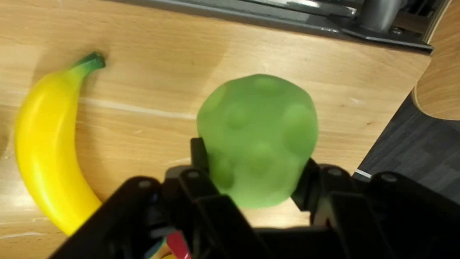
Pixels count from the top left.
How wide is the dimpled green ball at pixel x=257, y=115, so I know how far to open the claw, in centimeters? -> ~5.1 cm
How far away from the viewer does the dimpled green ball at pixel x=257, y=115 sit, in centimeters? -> ~13.3 cm
